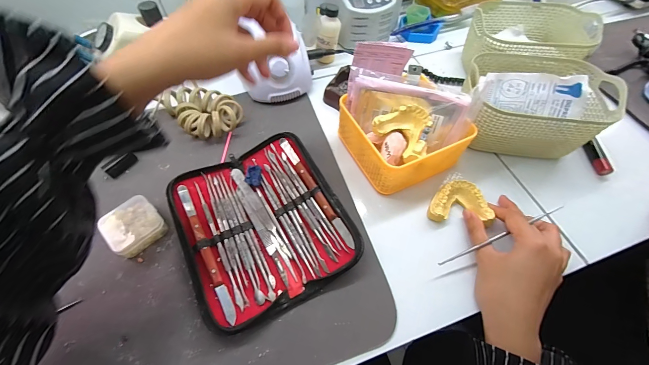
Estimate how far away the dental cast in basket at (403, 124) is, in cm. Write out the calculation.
Opposite edges: (371, 124), (432, 124)
Actual size ≈ 7.3 cm
Apparent size = 432 − 371 = 61 px
Focal length ≈ 280 px
Depth = focal length × actual size ÷ apparent size = 280 × 7.3 ÷ 61 = 33.5 cm
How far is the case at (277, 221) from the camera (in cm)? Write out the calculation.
Opposite edges: (195, 296), (353, 221)
Actual size ≈ 20.0 cm
Apparent size = √((353 − 195)² + (296 − 221)²) = 175 px
Depth = focal length × actual size ÷ apparent size = 280 × 20.0 ÷ 175 = 32.0 cm
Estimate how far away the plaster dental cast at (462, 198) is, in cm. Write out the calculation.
Opposite edges: (427, 210), (495, 214)
Actual size ≈ 8.3 cm
Apparent size = √((495 − 427)² + (214 − 210)²) = 68 px
Depth = focal length × actual size ÷ apparent size = 280 × 8.3 ÷ 68 = 34.2 cm
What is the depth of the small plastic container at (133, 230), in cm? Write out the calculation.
Opposite edges: (107, 244), (157, 210)
Actual size ≈ 6.9 cm
Apparent size = √((157 − 107)² + (244 − 210)²) = 60 px
Depth = focal length × actual size ÷ apparent size = 280 × 6.9 ÷ 60 = 32.2 cm
